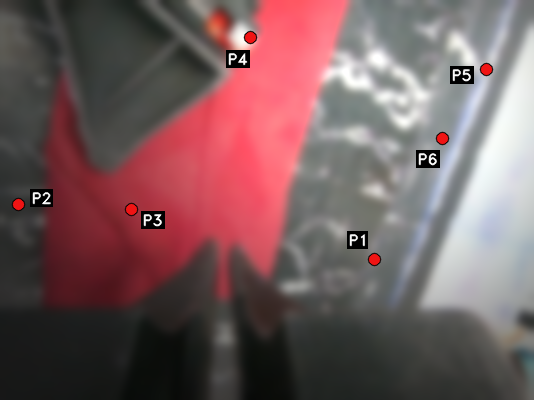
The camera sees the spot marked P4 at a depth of 126 mm.
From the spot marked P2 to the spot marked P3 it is 54 mm.
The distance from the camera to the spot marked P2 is 164 mm.
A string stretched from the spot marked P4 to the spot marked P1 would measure 287 mm.
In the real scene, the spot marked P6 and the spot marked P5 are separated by 88 mm, point to point.
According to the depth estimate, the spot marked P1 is 365 mm from the camera.
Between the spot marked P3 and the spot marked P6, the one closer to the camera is the spot marked P3.
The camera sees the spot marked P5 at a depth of 388 mm.
